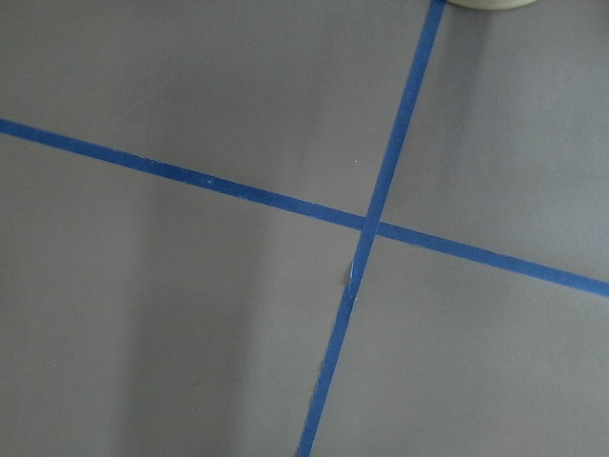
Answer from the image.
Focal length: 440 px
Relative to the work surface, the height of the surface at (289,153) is 0.0 cm.
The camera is 31.1 cm above the work surface.
